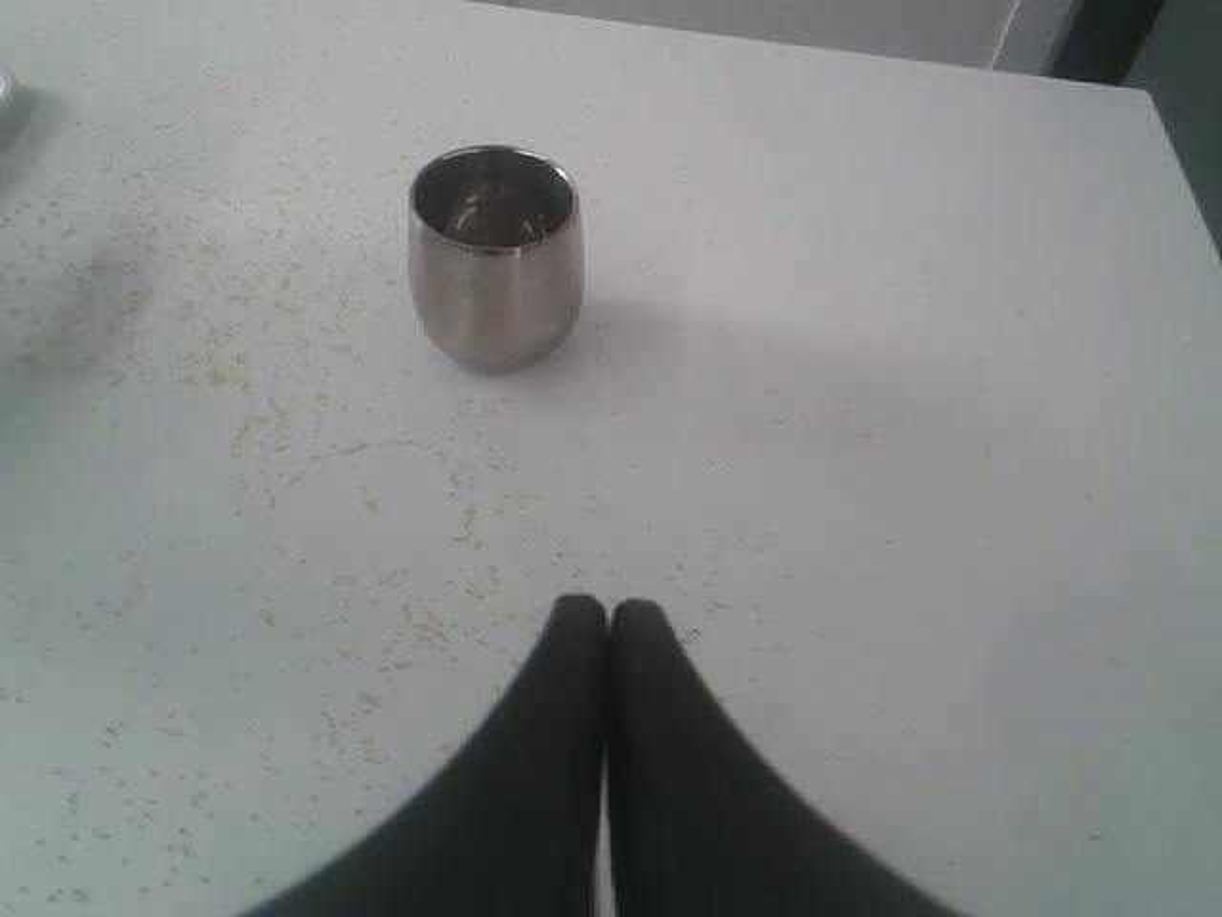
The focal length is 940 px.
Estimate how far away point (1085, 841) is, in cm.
30.2
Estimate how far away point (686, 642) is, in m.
0.34
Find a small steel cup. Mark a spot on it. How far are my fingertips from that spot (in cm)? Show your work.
Where the fingertips would meet: pixel (604, 667), depth ≈ 12.0 cm
Small steel cup: pixel (472, 295), depth ≈ 36.8 cm
Ahead = object depth - fingertip depth = 36.8 - 12.0 = 24.8 cm
Right of the fingertips ≈ -5.3 cm
Down from the fingertips ≈ -8.0 cm
Total distance = sqrt(ahead^2 + right^2 + down^2) = sqrt(24.8^2 + (-5.3)^2 + (-8.0)^2) = 26.6 cm
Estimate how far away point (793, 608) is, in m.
0.35
